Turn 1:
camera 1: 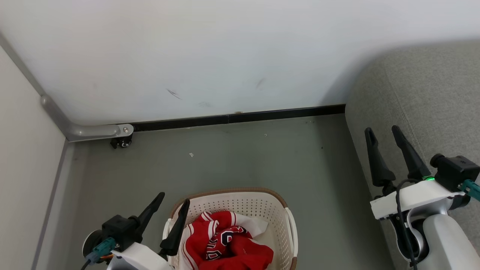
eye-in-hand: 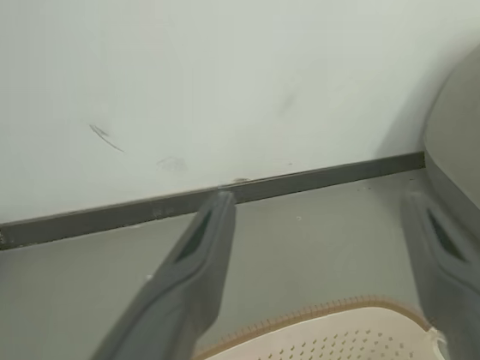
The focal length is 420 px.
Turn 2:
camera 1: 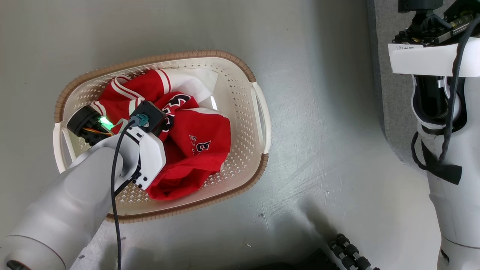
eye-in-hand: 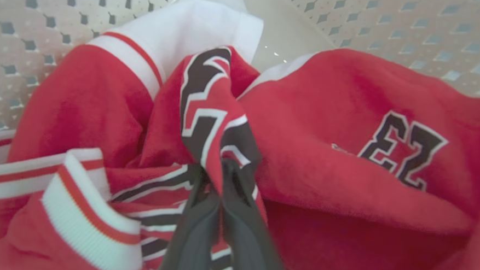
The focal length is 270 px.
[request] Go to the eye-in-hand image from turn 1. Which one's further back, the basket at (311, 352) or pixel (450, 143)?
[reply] Pixel (450, 143)
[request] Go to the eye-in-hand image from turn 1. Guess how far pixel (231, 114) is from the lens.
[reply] Roughly 0.637m
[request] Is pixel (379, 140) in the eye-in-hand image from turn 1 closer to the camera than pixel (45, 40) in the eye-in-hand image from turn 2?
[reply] No
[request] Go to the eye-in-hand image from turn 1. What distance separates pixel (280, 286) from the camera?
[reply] Roughly 0.641m
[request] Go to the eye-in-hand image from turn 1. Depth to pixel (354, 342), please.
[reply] Roughly 0.472m
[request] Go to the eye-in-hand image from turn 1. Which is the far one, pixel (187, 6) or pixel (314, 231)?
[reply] Pixel (314, 231)
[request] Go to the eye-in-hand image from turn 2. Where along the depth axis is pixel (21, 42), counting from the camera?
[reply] Roughly 0.107m
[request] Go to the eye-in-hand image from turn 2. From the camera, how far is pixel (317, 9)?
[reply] Roughly 0.153m
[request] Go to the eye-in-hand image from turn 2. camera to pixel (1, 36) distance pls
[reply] Roughly 0.095m
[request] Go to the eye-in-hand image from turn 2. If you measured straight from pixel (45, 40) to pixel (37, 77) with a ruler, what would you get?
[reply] Roughly 0.023m
